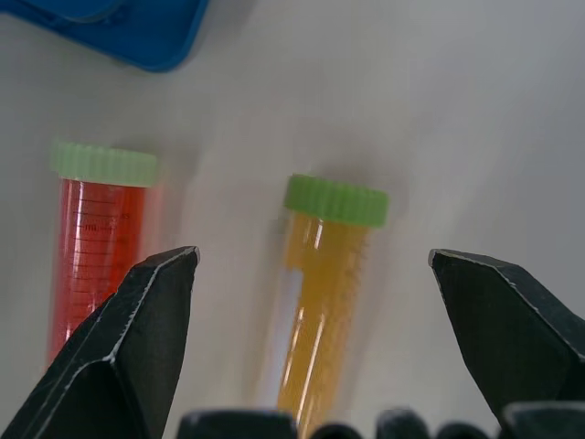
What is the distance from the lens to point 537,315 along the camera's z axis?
0.063 meters

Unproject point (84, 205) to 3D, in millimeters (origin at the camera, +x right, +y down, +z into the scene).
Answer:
(-75, -5, 132)

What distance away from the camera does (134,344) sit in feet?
0.202

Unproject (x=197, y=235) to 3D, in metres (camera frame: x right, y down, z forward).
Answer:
(-0.038, 0.007, 0.153)

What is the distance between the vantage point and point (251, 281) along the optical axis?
15.1 centimetres

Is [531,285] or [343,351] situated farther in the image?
[343,351]

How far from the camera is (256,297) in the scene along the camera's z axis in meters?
0.151

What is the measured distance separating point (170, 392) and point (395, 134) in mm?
122

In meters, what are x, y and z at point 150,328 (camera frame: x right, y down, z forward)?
(-0.026, 0.020, 0.067)

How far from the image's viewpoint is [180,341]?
8.2cm

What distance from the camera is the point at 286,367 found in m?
0.145

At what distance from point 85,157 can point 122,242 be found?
34 mm

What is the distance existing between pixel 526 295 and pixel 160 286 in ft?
0.232

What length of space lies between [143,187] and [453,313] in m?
0.114

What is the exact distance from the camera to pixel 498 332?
0.239 ft

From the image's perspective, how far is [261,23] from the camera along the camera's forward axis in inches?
5.80

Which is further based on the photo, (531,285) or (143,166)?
(143,166)

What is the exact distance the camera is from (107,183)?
13.1 centimetres

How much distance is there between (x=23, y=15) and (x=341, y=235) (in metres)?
0.156

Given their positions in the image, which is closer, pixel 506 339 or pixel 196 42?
pixel 506 339

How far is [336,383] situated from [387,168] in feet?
0.298
